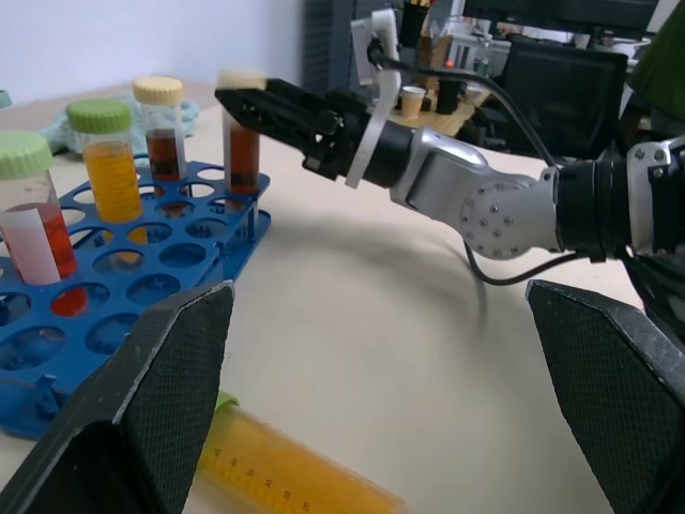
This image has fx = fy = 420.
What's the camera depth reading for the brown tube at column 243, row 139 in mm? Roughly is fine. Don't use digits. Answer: Three hundred nine millimetres.
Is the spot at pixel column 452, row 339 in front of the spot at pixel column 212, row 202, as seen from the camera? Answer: Yes.
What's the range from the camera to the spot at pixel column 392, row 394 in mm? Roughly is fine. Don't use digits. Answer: Two hundred thirty-eight millimetres.
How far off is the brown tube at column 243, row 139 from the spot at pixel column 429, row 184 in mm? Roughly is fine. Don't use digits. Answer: One hundred thirty-nine millimetres.
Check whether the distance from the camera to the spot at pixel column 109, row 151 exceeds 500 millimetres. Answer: No.
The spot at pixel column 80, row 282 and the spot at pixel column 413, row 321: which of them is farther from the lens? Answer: The spot at pixel column 413, row 321.
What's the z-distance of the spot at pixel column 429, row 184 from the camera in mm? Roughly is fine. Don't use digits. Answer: Three hundred five millimetres.
